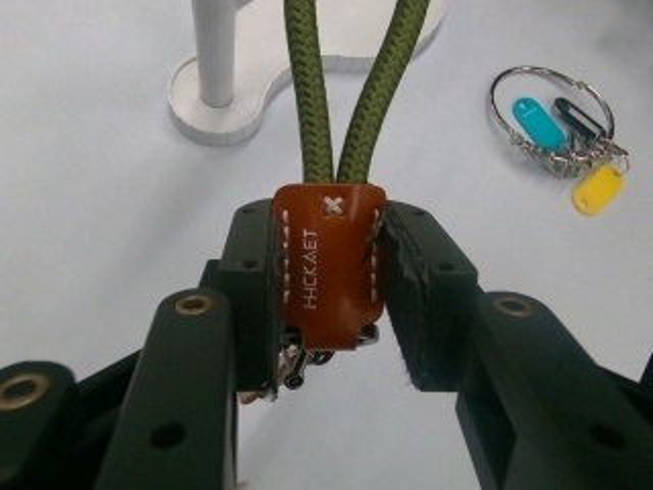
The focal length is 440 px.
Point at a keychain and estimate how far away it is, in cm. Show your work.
Pixel: (586, 154)
Endpoints: (508, 69), (621, 185)
Span in pixels = sqrt((621 - 508)^2 + (185 - 69)^2) = 162 px
Actual span ≈ 11.5 cm
Depth = focal length * actual span / span in pixels = 440 * 11.5 / 162 = 31.2 cm
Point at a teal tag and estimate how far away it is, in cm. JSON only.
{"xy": [537, 123], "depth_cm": 31.6}
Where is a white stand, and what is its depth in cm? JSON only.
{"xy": [217, 107], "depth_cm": 26.6}
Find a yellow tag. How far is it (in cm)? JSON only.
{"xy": [598, 188], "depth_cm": 30.7}
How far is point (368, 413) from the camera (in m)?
0.246
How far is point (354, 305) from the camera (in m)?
0.101
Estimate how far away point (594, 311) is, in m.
0.287
